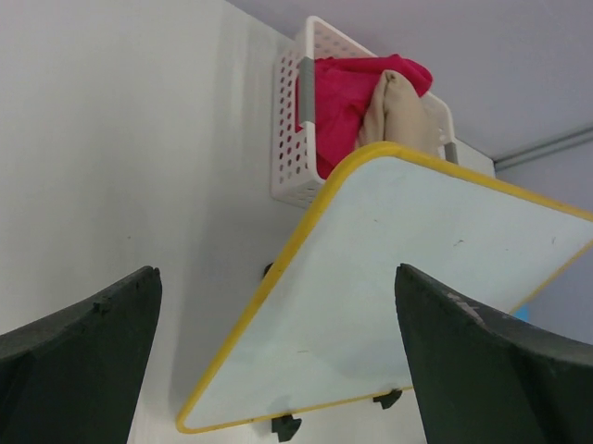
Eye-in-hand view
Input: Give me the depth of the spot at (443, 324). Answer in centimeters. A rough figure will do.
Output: 10 cm
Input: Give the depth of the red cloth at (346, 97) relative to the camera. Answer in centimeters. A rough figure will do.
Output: 46 cm
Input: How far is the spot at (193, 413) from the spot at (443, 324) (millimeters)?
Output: 253 mm
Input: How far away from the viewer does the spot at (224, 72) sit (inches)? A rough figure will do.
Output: 18 in
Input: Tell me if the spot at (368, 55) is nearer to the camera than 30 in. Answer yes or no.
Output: yes
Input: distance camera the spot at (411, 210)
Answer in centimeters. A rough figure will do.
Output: 23 cm
